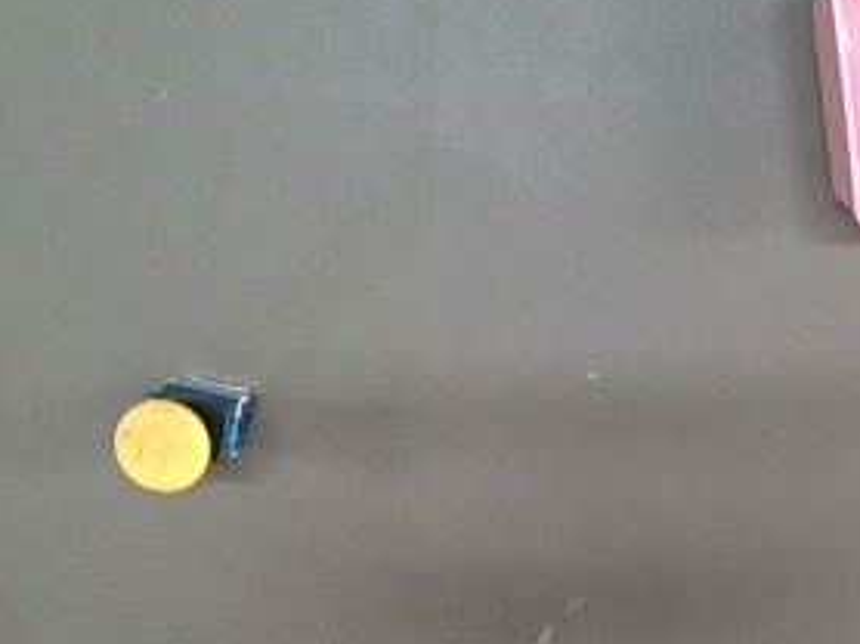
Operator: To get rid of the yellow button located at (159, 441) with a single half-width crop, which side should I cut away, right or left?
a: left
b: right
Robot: a
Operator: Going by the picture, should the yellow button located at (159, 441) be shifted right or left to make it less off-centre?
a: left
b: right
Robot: b
